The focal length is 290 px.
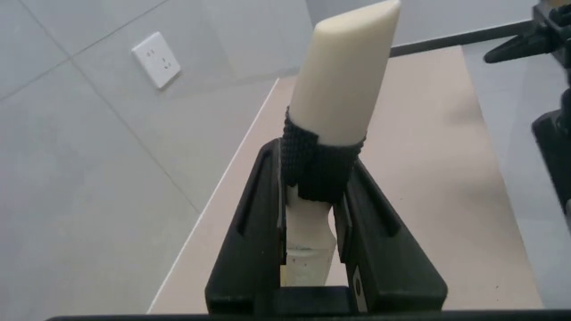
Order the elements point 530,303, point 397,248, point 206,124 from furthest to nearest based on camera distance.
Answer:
point 206,124
point 530,303
point 397,248

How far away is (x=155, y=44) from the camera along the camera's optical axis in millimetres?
587

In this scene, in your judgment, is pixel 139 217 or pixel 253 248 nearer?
pixel 253 248

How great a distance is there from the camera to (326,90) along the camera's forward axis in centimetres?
6.5

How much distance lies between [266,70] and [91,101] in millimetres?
651

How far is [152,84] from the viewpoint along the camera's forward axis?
1.881ft

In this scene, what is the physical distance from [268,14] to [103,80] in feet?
2.473

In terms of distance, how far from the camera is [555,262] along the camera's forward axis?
3.485 feet

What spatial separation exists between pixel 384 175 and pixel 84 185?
0.541 meters

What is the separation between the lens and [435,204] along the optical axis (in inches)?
20.13

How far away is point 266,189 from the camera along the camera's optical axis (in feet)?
0.296

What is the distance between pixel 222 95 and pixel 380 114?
42.4cm

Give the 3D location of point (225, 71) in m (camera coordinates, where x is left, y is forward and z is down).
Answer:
(0.162, 0.801, -0.255)

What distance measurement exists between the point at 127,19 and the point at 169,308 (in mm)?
538

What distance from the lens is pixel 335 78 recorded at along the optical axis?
64 mm

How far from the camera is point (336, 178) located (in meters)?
0.083

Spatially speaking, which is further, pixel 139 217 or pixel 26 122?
pixel 139 217

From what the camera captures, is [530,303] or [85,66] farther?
[85,66]

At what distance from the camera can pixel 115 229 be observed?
1.606ft

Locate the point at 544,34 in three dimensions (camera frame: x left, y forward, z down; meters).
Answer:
(-0.366, 0.402, -0.182)

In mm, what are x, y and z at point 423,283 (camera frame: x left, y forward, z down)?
(-30, 62, 26)

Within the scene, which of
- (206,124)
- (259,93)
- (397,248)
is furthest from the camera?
(259,93)

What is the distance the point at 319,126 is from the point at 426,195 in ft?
1.733
